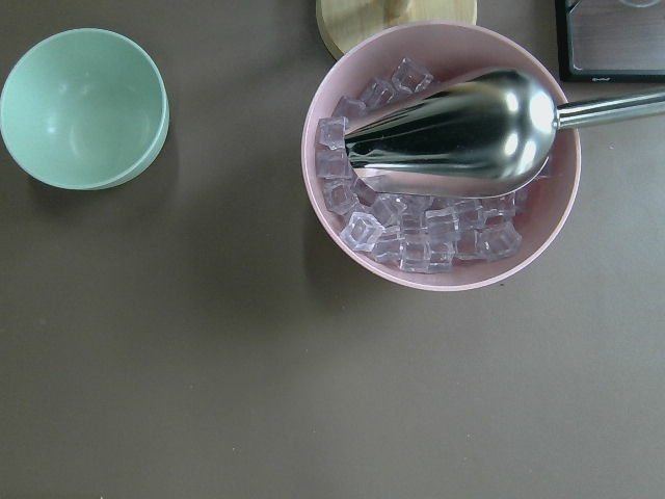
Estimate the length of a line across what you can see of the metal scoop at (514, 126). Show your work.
Physical size ≈ 17.8 cm
Edges: (358, 174), (608, 98)
Size in the image = √((608 - 358)² + (174 - 98)²) = 261 px
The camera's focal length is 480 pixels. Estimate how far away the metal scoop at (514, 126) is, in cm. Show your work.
Depth = focal length · physical size / size in the image = 480 · 17.8 / 261 = 32.7 cm
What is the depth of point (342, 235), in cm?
35.8
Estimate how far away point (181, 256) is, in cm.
42.7
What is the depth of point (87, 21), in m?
0.452
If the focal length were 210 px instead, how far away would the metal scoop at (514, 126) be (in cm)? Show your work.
Depth = focal length · physical size / size in the image = 210 · 17.8 / 261 = 14.3 cm
